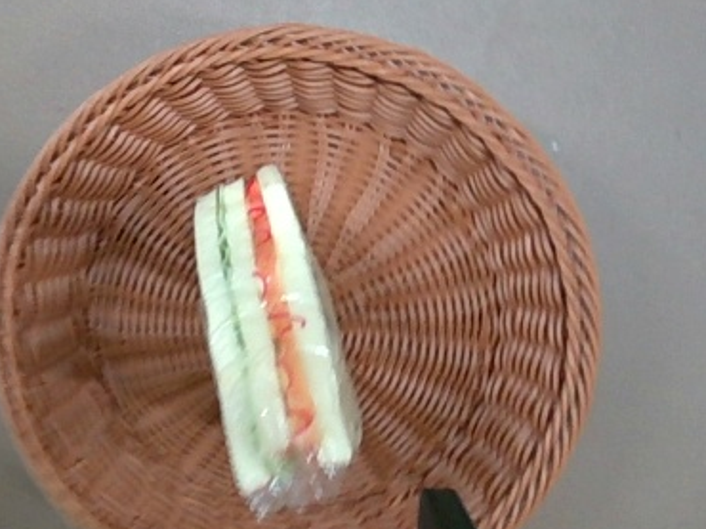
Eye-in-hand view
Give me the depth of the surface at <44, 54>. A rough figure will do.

roughly 15in

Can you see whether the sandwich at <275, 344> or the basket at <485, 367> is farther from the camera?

the basket

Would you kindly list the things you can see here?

Wrapped sandwich, wicker basket, grey surface, dark gripper tip

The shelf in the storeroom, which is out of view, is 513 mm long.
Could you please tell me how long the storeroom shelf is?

The storeroom shelf is 513 mm long.

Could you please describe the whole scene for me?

A round brown wicker basket sits on a plain grey surface, seen from above. Inside it lies a sandwich in clear wrapping, with white bread and layers of green and orange-red filling. A small dark tip shows at the bottom edge of the photo.

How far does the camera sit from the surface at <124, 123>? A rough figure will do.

roughly 13in

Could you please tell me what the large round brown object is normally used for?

Holding or carrying things

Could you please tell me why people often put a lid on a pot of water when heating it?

A lid keeps the heat in, so the water boils sooner.

